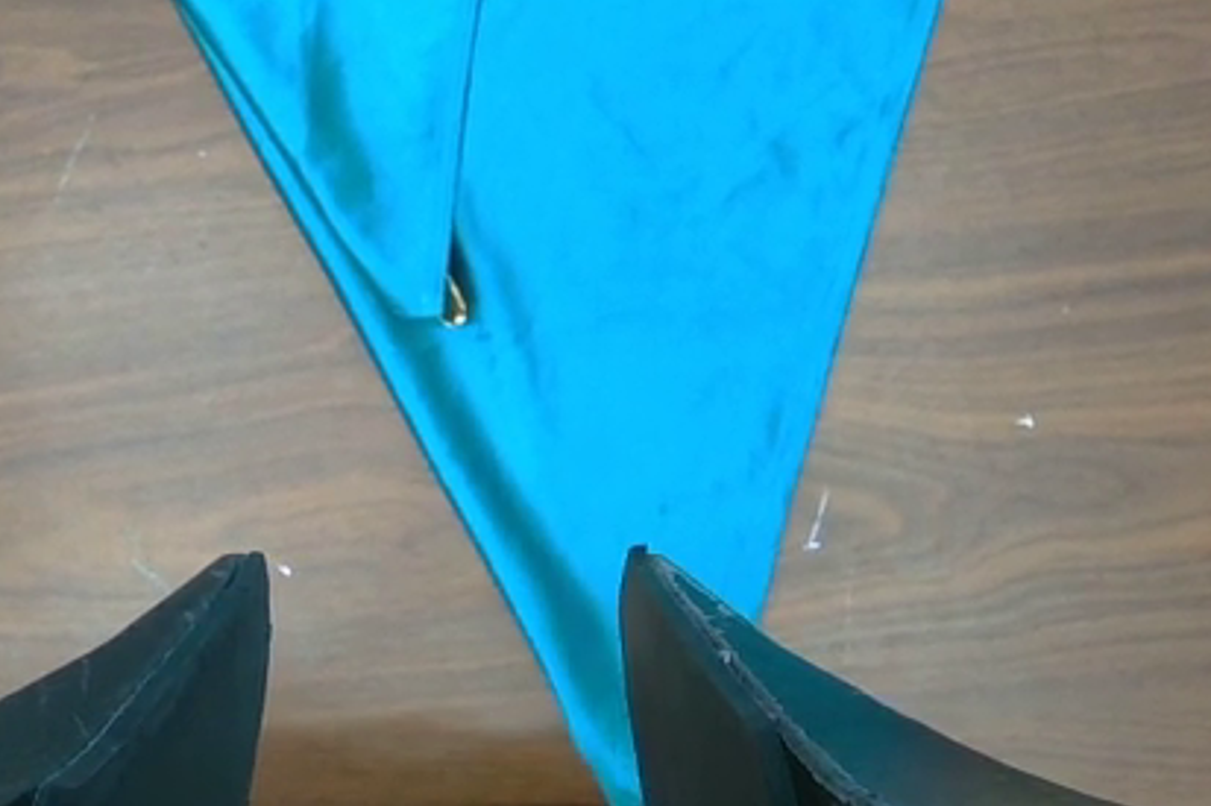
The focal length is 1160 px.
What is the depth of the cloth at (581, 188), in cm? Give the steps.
Physical span ≈ 26.1 cm
Edge pixels: (218, 81), (854, 269)
Span in the image = √((854 - 218)² + (269 - 81)²) = 663 px
Distance = focal length · physical span / span in the image = 1160 · 26.1 / 663 = 45.7 cm
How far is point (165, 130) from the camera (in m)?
0.48
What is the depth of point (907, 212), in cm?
42.6
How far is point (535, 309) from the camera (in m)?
0.45
